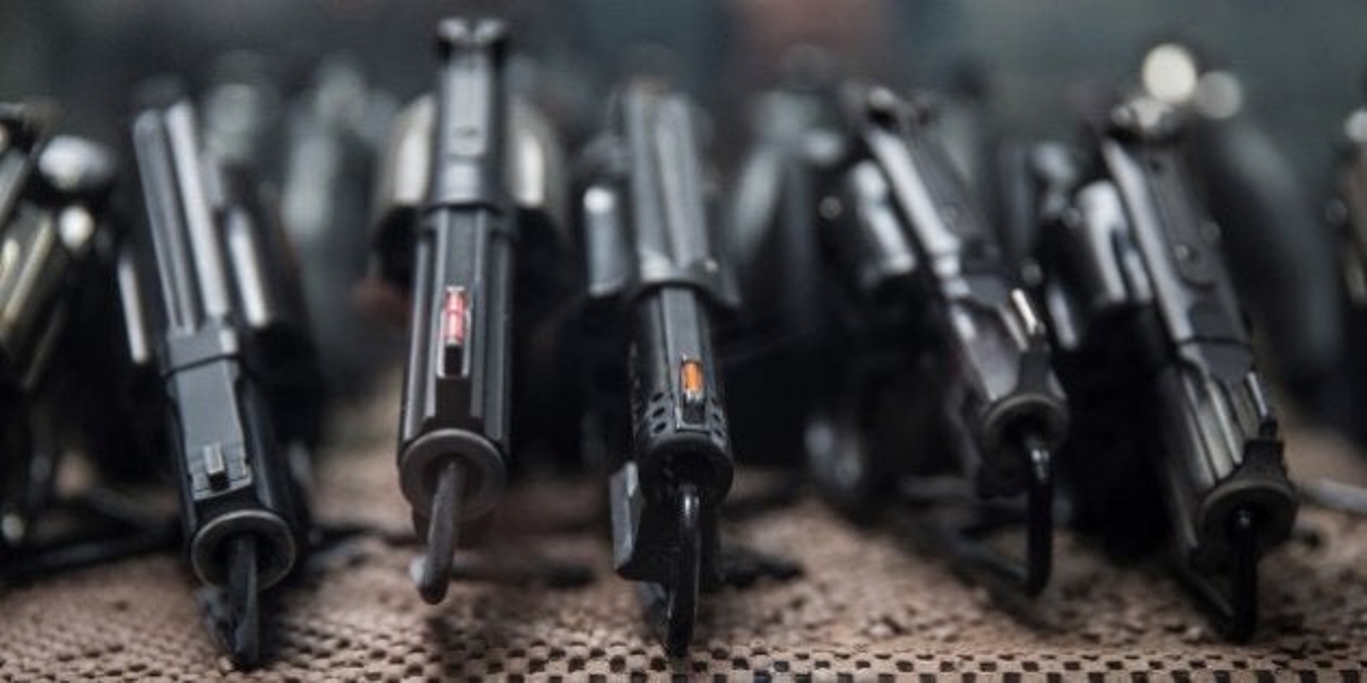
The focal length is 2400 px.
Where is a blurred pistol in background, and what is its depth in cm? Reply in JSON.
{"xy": [224, 367], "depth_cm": 46.2}
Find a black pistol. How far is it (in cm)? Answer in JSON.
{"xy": [454, 289], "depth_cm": 44.5}
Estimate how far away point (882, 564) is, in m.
0.499
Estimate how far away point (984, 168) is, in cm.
57.6
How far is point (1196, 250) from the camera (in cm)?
47.8
